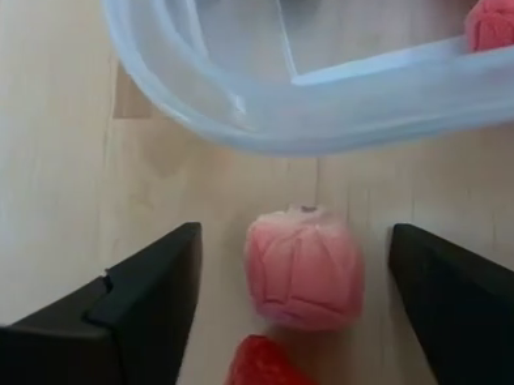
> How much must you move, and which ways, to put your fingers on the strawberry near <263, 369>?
Roughly 0.009 m left, 0.023 m down and 0.020 m back.
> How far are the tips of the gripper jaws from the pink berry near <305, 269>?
Distance is 0.016 m.
